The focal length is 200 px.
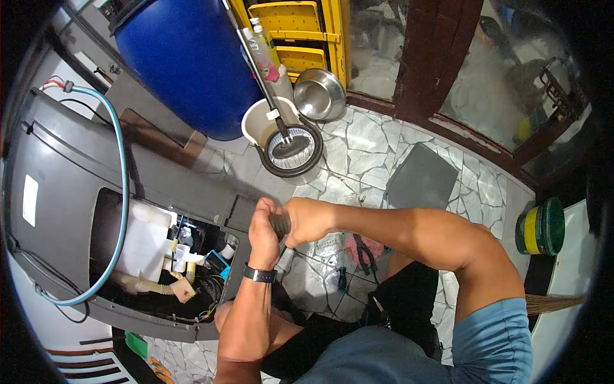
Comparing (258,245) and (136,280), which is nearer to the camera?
(258,245)

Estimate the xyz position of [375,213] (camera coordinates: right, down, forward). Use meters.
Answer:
(0.108, 0.036, 0.273)

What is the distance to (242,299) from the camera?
1.014 ft

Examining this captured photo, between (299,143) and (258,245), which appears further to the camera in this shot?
(299,143)

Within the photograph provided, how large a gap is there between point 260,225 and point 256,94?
791mm

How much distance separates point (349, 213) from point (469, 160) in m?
1.025

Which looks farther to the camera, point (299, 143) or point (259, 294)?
point (299, 143)

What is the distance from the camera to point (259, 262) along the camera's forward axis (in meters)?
0.324

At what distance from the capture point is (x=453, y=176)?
0.792m

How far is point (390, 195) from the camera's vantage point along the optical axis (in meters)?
0.836

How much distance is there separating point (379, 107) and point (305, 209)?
2.926 ft

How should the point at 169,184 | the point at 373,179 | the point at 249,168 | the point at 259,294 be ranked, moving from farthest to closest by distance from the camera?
1. the point at 249,168
2. the point at 373,179
3. the point at 169,184
4. the point at 259,294

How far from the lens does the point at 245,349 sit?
0.264 m

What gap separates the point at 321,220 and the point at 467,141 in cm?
100.9

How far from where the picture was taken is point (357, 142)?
949mm

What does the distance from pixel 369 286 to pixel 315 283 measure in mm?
239

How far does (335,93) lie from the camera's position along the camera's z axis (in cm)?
79.6

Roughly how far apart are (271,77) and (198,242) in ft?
2.502

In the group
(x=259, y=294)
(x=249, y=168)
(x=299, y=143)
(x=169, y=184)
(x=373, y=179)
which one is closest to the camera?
(x=259, y=294)

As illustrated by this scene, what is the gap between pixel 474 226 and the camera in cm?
19.0

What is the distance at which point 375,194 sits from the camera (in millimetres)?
861

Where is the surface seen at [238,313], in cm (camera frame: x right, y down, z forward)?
(-11.9, 23.3, 30.0)

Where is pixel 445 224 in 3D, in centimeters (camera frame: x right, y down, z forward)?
(19.5, 4.8, 21.1)
